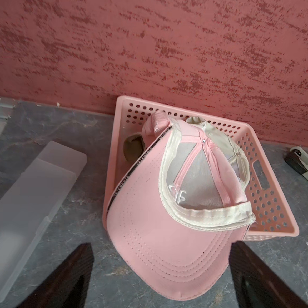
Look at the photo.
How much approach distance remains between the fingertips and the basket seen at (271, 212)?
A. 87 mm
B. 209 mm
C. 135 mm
B
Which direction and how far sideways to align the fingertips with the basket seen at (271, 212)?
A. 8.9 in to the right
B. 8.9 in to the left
A
